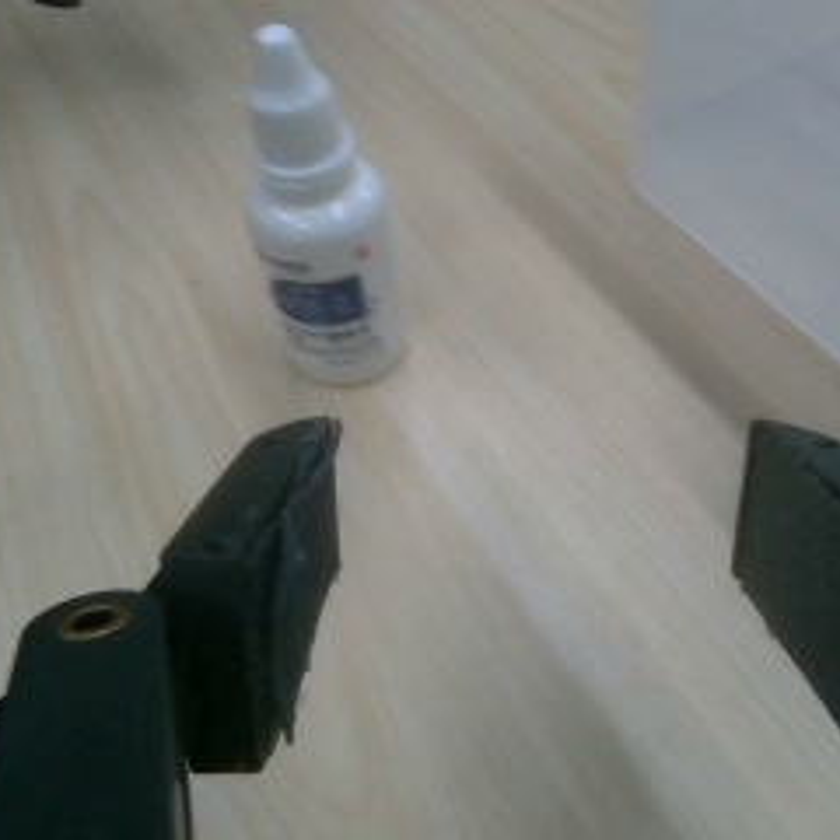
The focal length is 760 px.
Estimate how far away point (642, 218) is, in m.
0.227
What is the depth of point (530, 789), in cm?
14.0
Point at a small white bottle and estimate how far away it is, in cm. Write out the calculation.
Location: (316, 201)
Endpoints: (248, 213), (383, 194)
Span in pixels = √((383 - 248)² + (213 - 194)²) = 136 px
Physical span ≈ 2.8 cm
Distance from the camera = focal length × physical span / span in pixels = 760 × 2.8 / 136 = 15.6 cm
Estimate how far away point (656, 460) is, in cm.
17.9
